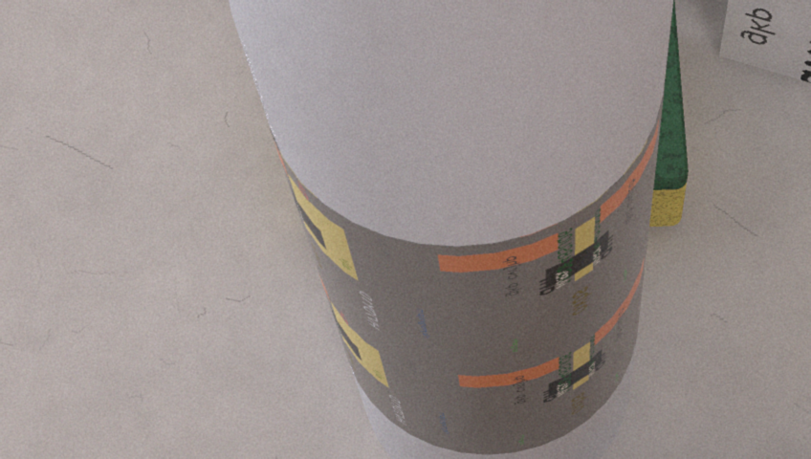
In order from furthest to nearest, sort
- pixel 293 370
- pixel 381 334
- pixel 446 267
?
1. pixel 293 370
2. pixel 381 334
3. pixel 446 267

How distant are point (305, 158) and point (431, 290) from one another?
3.9cm

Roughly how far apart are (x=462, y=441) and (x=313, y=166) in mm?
117

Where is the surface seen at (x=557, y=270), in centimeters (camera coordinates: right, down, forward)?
(2.9, 0.8, 26.8)

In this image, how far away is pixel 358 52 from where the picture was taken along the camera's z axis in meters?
0.215

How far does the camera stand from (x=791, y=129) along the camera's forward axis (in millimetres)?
430

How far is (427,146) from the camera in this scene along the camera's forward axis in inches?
8.79

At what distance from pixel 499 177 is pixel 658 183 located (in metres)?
0.171

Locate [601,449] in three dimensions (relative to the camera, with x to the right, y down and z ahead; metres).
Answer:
(0.052, 0.059, 0.381)

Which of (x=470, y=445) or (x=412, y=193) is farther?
(x=470, y=445)

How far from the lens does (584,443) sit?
0.364 meters

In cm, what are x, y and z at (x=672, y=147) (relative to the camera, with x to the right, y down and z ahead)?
(7.5, -2.3, 39.8)

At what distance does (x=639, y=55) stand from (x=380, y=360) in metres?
0.115

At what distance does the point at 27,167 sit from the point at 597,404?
206 millimetres

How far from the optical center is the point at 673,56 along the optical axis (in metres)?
0.412

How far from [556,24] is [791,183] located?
22.8cm

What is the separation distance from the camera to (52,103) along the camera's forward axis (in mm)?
461

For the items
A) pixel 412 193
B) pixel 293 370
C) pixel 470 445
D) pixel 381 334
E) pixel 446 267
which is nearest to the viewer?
pixel 412 193

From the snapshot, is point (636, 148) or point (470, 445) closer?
point (636, 148)

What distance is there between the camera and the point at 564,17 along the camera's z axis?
21.3 cm

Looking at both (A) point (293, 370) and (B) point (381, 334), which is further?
(A) point (293, 370)

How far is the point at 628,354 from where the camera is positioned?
13.70 inches

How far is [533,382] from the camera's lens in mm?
312
